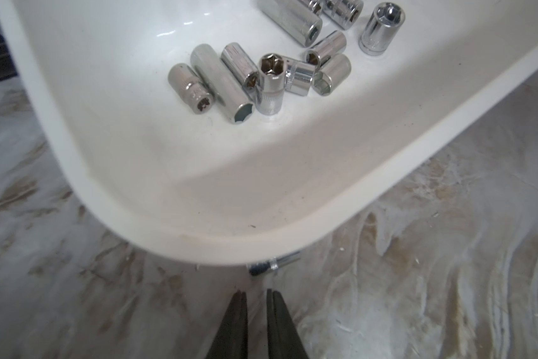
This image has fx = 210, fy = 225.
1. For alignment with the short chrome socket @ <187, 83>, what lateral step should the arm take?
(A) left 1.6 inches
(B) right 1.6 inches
(A)
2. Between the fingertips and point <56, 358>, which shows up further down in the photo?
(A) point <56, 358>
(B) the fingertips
(A)
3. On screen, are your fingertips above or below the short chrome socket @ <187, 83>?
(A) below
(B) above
(A)
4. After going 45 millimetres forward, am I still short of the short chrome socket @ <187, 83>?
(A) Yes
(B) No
(A)
